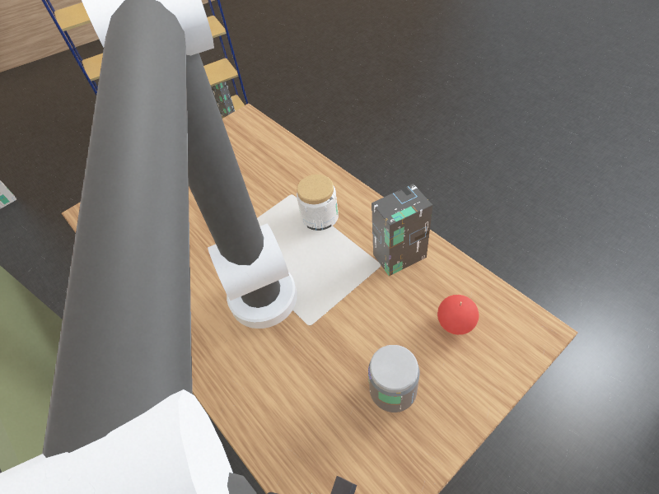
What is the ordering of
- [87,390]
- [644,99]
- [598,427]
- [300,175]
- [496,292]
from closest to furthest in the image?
[87,390]
[496,292]
[300,175]
[598,427]
[644,99]

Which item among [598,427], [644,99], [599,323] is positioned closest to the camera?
[598,427]

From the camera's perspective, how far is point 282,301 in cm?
92.3

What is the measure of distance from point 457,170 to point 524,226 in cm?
41.6

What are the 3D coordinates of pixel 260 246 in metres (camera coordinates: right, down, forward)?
(-0.119, -0.001, 0.812)

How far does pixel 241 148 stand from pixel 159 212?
37.92 inches

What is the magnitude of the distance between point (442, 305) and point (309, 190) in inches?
14.54

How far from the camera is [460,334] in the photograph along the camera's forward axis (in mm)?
861

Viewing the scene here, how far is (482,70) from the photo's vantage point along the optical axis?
103.55 inches

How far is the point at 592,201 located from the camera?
78.63 inches

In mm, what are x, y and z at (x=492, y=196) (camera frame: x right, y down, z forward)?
(718, -224, 2067)

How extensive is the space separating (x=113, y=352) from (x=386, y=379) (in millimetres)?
536

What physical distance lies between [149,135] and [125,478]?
261 millimetres

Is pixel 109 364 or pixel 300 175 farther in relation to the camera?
pixel 300 175

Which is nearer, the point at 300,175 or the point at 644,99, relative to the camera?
the point at 300,175

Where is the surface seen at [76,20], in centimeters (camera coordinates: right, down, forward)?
(-104.5, -93.3, 193.2)

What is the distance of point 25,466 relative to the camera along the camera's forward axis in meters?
0.25

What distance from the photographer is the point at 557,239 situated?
189.8 cm

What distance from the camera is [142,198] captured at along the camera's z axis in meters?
0.34

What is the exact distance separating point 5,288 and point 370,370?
2.823 ft

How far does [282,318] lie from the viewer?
0.93 metres

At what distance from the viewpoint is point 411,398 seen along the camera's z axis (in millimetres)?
775
